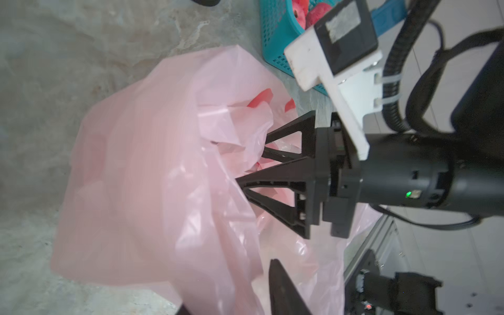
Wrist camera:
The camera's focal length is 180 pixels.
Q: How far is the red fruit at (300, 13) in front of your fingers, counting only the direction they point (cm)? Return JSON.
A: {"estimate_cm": 36.1}
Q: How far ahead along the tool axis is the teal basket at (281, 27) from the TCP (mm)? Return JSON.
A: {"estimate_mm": 302}
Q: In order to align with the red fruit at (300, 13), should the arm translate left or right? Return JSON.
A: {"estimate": "right"}
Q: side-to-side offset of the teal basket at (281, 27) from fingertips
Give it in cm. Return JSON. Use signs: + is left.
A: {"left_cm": -6.0}
